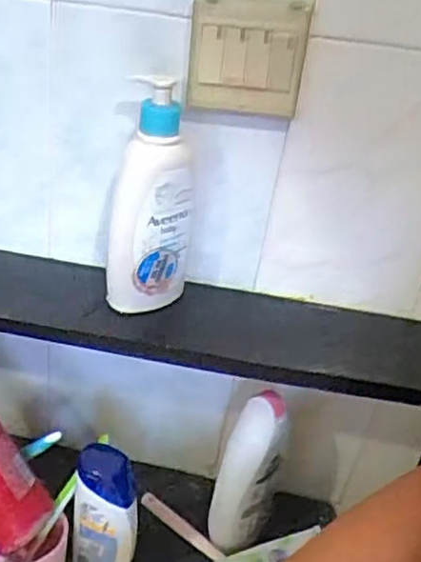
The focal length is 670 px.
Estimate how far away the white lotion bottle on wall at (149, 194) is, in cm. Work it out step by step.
Opposite edges: (165, 75), (138, 314)
Actual size ~ 20.0 cm
Size in pixels = sqrt((165 - 138)**2 + (314 - 75)**2) = 241 px
Depth = focal length * actual size / size in pixels = 670 * 20.0 / 241 = 55.6 cm
